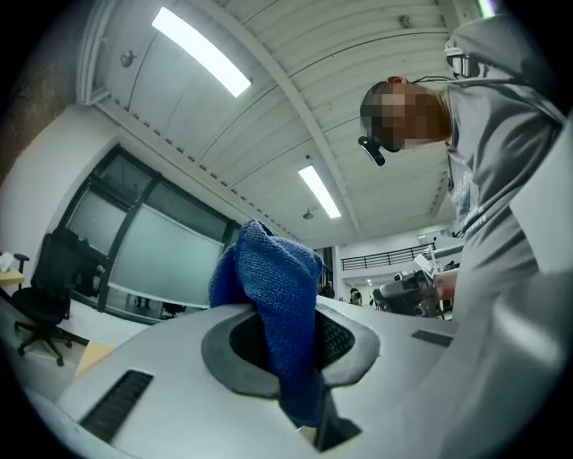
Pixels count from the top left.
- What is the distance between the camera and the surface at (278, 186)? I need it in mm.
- Around 2415 mm.
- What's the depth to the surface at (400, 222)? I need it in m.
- I'd estimate 2.895 m.
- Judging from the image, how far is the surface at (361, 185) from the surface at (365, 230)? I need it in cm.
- Just about 166.2 cm.
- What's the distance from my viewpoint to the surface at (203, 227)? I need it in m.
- The surface at (203, 227) sits about 2.491 m away.
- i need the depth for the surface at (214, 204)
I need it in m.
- 2.541 m, roughly.
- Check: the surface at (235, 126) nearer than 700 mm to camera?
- no
